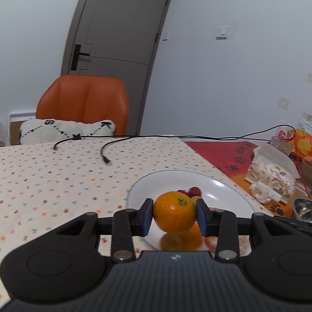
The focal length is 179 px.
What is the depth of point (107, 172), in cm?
34.2
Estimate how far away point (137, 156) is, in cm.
43.9
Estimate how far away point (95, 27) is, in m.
1.106
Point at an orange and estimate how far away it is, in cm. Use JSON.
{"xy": [174, 212], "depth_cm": 12.9}
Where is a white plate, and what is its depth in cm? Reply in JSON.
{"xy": [225, 190], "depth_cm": 32.5}
